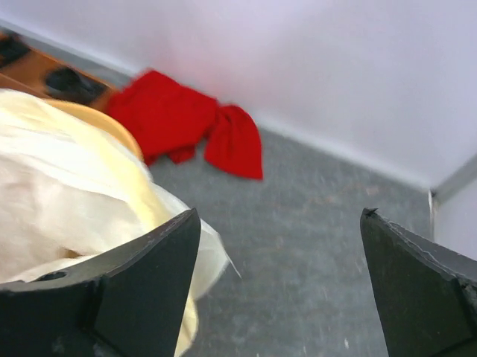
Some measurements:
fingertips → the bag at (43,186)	21.1 centimeters
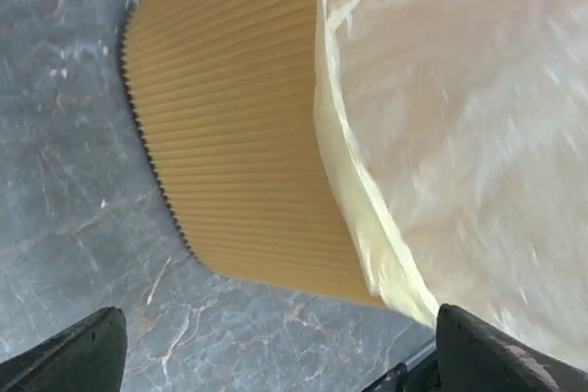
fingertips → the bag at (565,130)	11.6 centimeters
